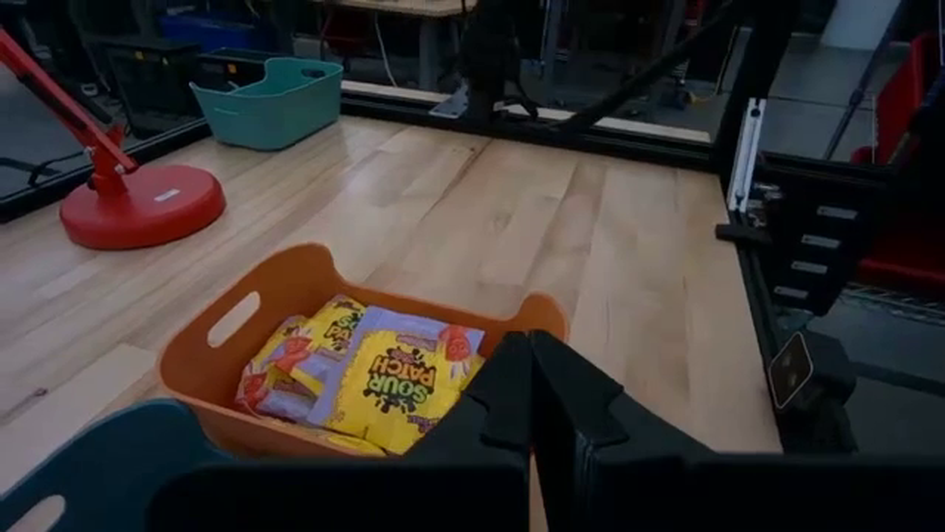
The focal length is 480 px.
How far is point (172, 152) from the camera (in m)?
0.648
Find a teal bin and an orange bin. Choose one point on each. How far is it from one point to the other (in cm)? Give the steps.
Teal bin: pixel (263, 116), depth: about 63.6 cm
Orange bin: pixel (290, 285), depth: about 33.3 cm
Gap across the image: about 26.6 cm
Depth gap = 63.6 - 33.3 = 30.3 cm
Total distance = sqrt(gap across the image^2 + depth gap^2) = sqrt(26.6^2 + 30.3^2) = 40.3 cm
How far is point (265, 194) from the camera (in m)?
0.564
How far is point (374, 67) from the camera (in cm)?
353.6
